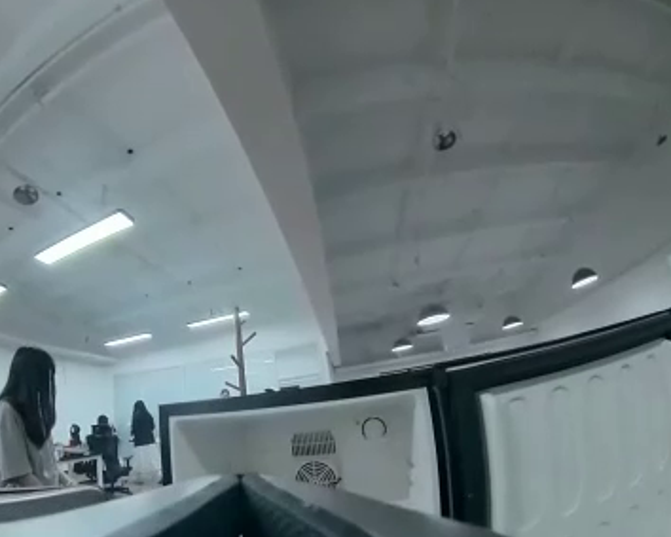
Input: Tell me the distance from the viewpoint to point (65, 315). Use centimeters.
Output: Approx. 389.0 centimeters
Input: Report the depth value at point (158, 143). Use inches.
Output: Approx. 88.9 inches
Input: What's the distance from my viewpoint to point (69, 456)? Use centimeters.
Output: Approx. 190.4 centimeters
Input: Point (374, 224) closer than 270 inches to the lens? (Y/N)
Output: Y
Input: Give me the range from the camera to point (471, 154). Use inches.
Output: Approx. 134.4 inches
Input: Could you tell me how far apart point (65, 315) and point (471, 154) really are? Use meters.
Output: Approx. 7.052 meters
